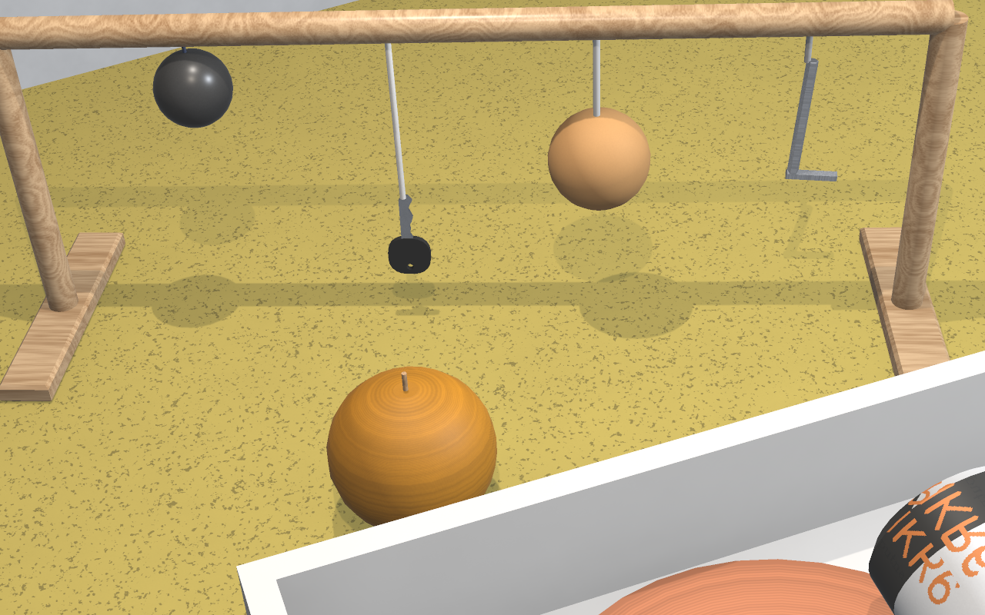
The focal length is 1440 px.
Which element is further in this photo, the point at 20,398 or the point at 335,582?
the point at 20,398

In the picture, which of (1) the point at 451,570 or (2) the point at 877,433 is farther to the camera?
(2) the point at 877,433

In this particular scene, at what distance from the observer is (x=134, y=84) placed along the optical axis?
113.5cm

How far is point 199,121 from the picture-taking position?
2.547 ft

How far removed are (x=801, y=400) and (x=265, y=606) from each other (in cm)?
33.9

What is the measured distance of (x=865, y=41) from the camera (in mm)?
1136

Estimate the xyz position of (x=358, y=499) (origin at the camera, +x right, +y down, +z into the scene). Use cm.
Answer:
(-6.4, 9.2, 69.0)

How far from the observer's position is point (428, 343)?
849 millimetres

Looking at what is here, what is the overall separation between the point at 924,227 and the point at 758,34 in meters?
0.155

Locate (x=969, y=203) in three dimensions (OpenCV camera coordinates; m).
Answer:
(0.312, -0.068, 0.943)

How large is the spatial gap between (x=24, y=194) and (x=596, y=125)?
328mm

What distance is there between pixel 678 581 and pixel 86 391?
366mm

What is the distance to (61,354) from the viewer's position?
83.8 cm

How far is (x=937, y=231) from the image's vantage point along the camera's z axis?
918 mm

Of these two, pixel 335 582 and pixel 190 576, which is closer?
pixel 335 582

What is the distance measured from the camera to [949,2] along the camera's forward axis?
0.728 meters

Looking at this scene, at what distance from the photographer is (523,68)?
1.126m

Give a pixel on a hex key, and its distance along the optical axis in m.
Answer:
(801, 131), 0.775 m
